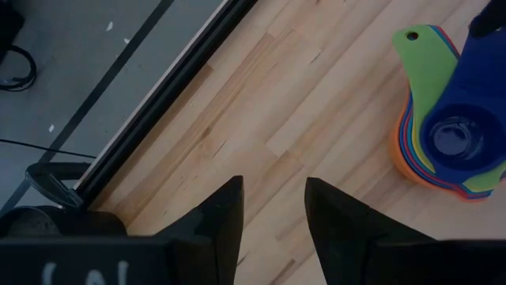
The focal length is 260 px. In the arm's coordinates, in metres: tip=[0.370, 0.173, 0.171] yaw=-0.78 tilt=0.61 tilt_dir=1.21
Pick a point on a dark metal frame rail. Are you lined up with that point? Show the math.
Dark metal frame rail: pixel (165, 94)
Spot straight below the gripper: (309, 194)
Offset right in the picture: about -0.171 m
Offset up in the picture: about 0.125 m
Picture right, in the arm's axes = (cos(yaw), sin(yaw)) = (cos(-0.78), sin(-0.78)) = (0.711, -0.703)
Picture up, in the arm's axes = (-sin(yaw), cos(yaw)) = (0.703, 0.711)
Move = offset right * picture right + offset up * picture up = -0.171 * (0.711, -0.703) + 0.125 * (0.703, 0.711) = (-0.034, 0.209) m
Target = tip + move = (0.370, 0.173) + (-0.034, 0.209) = (0.336, 0.382) m
Length of the move = sqrt((-0.034)^2 + 0.209^2) = 0.212 m
Lined up (within 0.02 m)? 0.212 >= 0.02, so no
